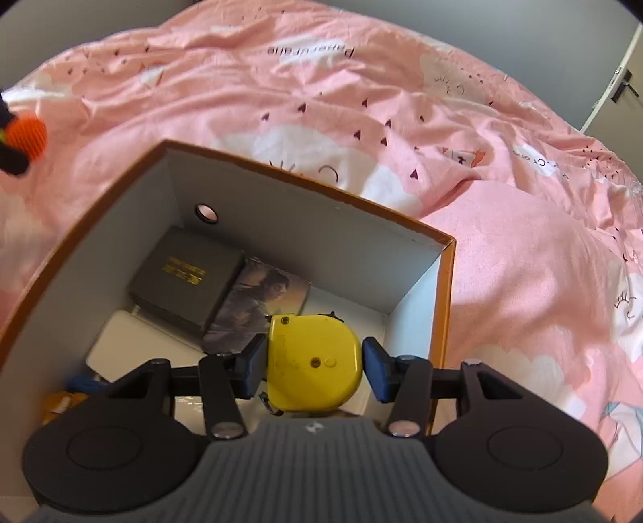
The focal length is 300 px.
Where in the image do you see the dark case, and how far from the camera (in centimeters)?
(187, 278), 21.0 centimeters

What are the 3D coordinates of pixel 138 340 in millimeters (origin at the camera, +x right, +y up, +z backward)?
(-129, -54, -183)

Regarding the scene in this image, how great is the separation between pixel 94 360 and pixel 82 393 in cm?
2.7

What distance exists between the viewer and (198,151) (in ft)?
0.585

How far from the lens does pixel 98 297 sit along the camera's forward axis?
16.7cm

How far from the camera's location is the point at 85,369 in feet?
0.524

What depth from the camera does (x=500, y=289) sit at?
19.6cm

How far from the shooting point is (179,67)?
15.69 inches

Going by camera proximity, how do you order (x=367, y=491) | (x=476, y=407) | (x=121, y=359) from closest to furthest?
(x=367, y=491) < (x=476, y=407) < (x=121, y=359)

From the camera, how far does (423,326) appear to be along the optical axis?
155mm

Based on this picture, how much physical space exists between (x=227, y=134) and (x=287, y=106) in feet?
0.283

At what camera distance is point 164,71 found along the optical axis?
1.271 feet

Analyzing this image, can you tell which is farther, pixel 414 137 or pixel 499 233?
pixel 414 137

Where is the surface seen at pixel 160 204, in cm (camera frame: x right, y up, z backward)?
(-12.4, 4.9, -20.8)

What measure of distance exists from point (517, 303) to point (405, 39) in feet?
2.053

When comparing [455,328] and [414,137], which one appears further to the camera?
[414,137]

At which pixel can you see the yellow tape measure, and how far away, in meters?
(314, 364), 0.117 meters

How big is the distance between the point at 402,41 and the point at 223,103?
45.5cm

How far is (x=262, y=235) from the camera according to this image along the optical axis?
217 mm
